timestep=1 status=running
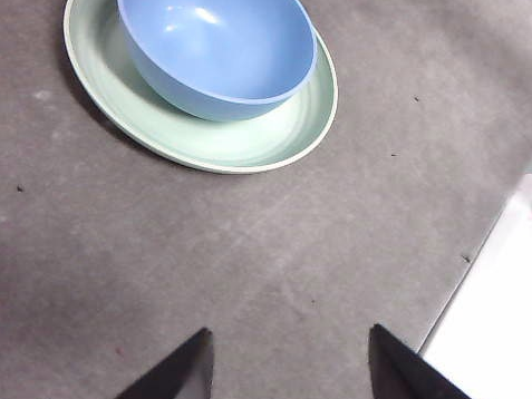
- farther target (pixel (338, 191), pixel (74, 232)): pixel (338, 191)
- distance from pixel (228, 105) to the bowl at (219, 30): 11.5 cm
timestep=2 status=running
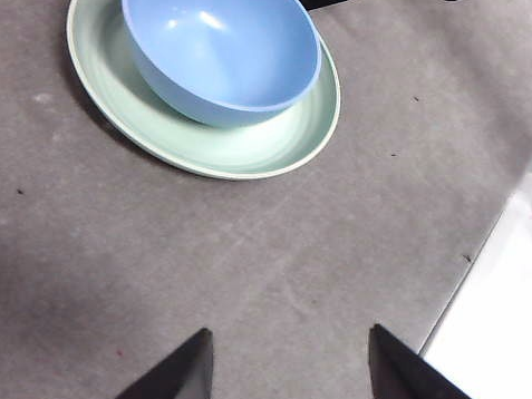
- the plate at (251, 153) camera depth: 37.4 cm
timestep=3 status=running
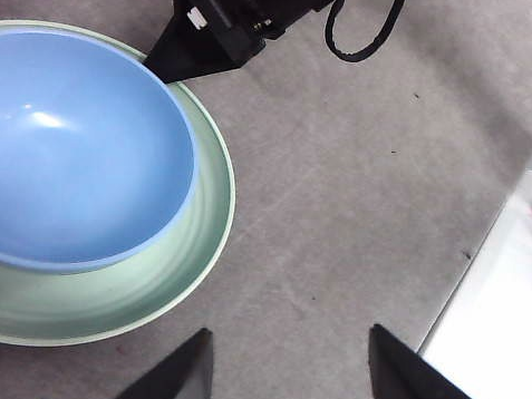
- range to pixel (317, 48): 45.5 cm
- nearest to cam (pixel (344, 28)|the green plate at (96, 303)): the green plate at (96, 303)
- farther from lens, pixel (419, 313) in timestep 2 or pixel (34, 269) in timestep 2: pixel (419, 313) in timestep 2
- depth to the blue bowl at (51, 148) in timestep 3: 29.8 cm
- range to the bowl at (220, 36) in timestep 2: 41.2 cm
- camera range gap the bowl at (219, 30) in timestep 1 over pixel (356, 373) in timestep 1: 8.3 cm
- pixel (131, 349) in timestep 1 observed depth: 28.4 cm
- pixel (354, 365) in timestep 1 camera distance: 33.2 cm
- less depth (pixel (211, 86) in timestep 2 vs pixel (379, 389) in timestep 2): pixel (379, 389) in timestep 2
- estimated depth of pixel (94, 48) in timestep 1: 35.5 cm
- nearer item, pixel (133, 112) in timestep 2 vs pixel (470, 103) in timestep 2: pixel (133, 112) in timestep 2
